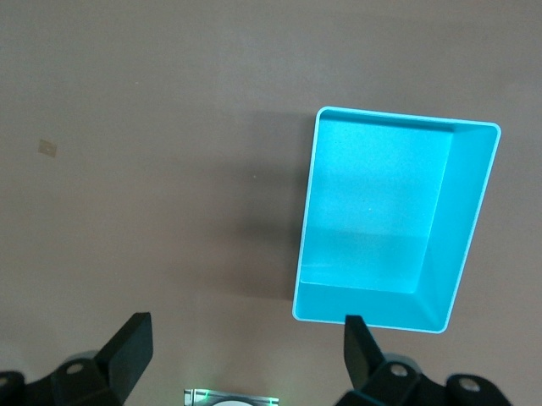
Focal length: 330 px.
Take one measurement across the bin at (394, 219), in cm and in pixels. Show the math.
True span ≈ 25.1 cm
Edge pixels: (305, 210), (473, 231)
Span in the image = √((473 - 305)² + (231 - 210)²) = 169 px
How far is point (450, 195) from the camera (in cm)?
51.3
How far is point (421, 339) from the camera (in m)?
0.620
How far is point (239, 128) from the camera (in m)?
0.530
